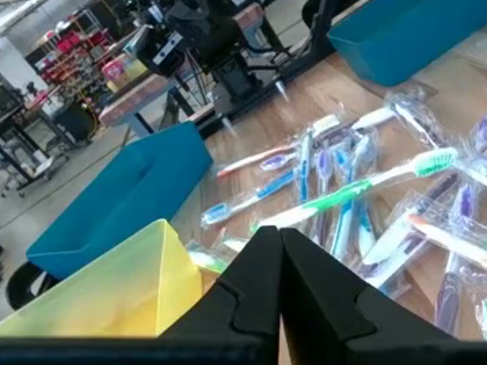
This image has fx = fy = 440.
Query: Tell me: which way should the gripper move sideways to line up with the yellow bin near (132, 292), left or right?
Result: Left
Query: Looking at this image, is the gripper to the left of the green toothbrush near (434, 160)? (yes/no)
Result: Yes
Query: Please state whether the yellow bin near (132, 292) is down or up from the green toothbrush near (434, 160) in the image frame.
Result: Down
